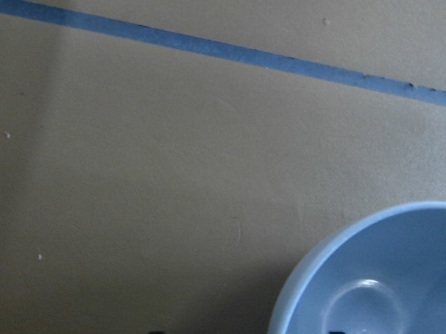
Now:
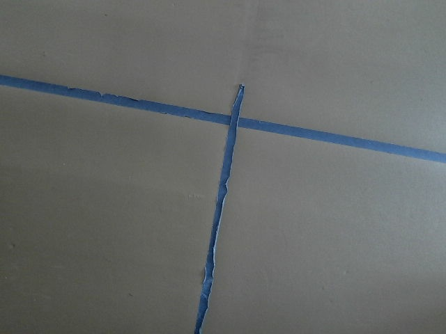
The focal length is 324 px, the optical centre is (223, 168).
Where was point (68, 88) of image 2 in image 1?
[363, 75]
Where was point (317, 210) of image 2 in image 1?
out of view
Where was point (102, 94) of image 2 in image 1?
[413, 87]
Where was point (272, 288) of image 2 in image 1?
out of view
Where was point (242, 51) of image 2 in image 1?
out of view
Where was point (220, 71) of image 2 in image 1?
out of view
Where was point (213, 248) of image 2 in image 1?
out of view
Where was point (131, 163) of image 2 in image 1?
out of view
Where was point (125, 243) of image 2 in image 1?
out of view
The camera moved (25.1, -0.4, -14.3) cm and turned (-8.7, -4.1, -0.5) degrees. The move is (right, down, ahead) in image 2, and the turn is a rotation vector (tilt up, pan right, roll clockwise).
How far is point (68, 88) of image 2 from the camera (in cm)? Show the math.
Match in image 1: (363, 75)
Lens distortion: small
Corrected for the turn = (363, 75) rotated by (8.7, 4.1, 0.5) degrees = (402, 16)
Shift in x = 402 − 68 = 334 px
Pixels from centre = 402 − 223 = 179 px
Depth = (focal length × move right − pixels from centre × move ahead) ÷ shift = (324 × 25.1 − 179 × (-14.3)) ÷ 334 = (8132.4 − (-2559.7)) ÷ 334 = 10692.1 ÷ 334 = 32.0 cm
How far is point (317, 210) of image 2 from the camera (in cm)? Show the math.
Match in image 1: out of view, so can't triangulate
Depth ≈ 33.5 cm
